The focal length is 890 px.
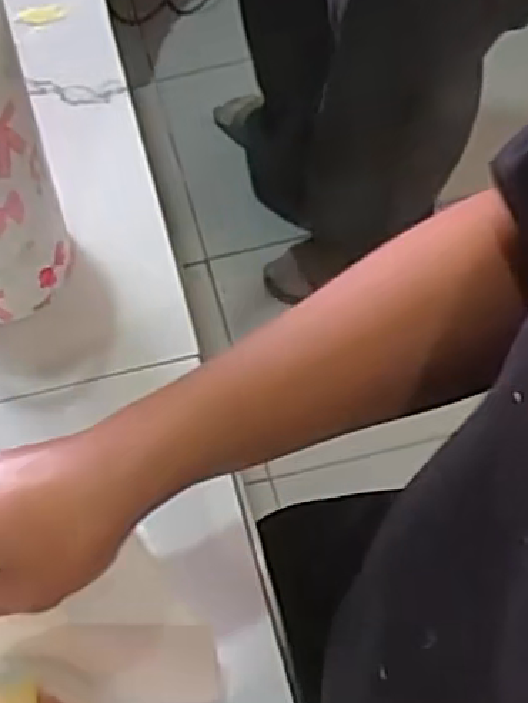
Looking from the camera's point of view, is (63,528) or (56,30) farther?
(56,30)

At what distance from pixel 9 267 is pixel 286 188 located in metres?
1.123

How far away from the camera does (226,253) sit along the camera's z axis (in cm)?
157.7

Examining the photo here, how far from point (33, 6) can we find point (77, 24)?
38 millimetres

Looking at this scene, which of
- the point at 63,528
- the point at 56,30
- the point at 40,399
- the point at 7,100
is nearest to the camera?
the point at 63,528

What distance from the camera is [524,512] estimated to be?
23.0cm

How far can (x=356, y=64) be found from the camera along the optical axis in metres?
0.967

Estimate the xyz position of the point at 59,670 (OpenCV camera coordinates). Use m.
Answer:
(-0.100, 0.157, 0.415)

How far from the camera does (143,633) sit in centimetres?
41.0

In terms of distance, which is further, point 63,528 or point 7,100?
point 7,100

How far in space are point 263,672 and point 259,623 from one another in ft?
0.083

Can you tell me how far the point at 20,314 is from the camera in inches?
20.95

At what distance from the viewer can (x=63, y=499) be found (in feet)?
1.154

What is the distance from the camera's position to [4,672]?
1.344ft

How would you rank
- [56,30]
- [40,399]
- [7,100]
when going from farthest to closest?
[56,30] > [40,399] > [7,100]

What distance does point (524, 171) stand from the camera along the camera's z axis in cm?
34.8

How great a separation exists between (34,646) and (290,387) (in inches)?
7.02

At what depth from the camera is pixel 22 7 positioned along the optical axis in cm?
65.6

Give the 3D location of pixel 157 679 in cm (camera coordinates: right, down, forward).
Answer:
(-5.2, 16.3, 42.3)

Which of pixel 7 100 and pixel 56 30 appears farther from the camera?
pixel 56 30

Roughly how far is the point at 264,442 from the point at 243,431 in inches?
0.44

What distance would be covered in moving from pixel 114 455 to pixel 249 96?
1410 mm

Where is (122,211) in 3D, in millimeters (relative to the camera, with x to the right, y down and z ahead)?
(-92, -88, 579)
